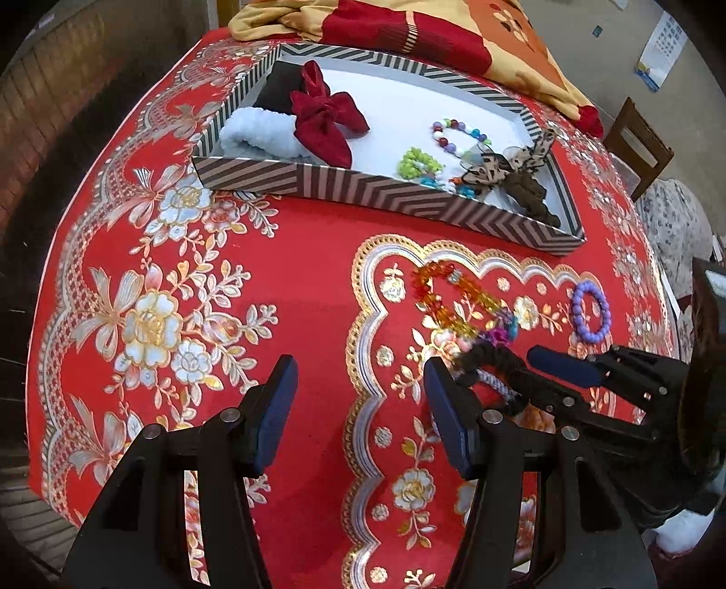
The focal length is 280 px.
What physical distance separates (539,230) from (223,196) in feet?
0.809

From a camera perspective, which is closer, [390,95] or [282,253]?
[282,253]

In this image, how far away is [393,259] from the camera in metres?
0.188

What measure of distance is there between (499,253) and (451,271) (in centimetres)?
5.6

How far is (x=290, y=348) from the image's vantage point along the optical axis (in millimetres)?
159

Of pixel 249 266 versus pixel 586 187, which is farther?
pixel 586 187

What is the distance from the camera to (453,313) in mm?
183

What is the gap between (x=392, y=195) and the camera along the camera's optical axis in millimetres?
178

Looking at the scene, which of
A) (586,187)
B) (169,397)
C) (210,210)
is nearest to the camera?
(169,397)

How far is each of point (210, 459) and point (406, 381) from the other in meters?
0.128

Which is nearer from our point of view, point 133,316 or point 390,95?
point 133,316

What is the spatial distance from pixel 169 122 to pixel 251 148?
0.507 ft

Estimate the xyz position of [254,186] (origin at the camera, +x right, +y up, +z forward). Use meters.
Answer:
(-0.074, 0.078, 0.178)

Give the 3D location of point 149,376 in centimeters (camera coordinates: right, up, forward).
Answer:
(-13.4, -5.1, 13.7)

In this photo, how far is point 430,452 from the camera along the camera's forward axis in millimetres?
152

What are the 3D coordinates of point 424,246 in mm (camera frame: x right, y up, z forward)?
(46, 36, 196)

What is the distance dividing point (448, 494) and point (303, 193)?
228 mm

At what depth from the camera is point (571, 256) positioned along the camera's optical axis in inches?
8.95

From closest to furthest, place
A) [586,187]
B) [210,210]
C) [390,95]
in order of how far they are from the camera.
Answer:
[210,210] → [390,95] → [586,187]

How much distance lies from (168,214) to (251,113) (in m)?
0.098

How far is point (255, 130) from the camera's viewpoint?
15.8 centimetres

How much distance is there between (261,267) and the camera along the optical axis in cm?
17.1

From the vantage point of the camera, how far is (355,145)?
216 mm
